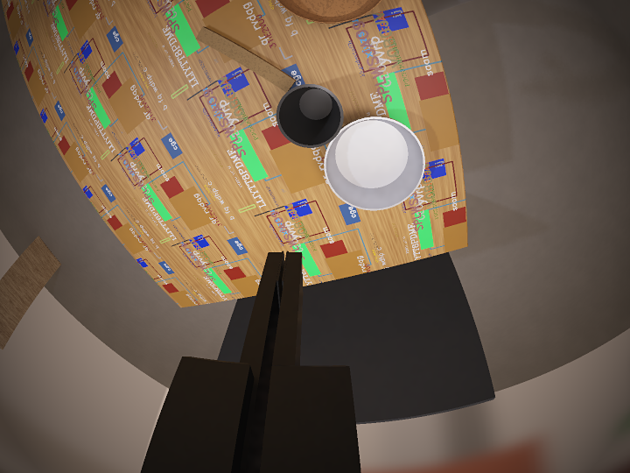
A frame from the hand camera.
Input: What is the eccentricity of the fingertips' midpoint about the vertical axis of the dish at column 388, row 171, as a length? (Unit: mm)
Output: 82 millimetres
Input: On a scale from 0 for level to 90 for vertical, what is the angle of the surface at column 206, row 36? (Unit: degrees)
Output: 0 degrees
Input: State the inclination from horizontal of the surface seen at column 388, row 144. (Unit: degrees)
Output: 0 degrees
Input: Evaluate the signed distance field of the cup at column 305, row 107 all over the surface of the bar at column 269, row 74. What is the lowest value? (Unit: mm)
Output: 13 millimetres
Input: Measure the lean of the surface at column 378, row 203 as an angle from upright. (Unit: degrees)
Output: 8 degrees
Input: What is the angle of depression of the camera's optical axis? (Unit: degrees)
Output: 51 degrees
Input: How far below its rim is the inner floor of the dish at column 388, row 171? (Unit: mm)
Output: 39 millimetres
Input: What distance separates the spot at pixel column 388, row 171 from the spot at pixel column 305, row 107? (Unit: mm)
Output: 140 millimetres
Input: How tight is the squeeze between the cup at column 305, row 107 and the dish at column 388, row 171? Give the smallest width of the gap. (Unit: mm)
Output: 9 millimetres
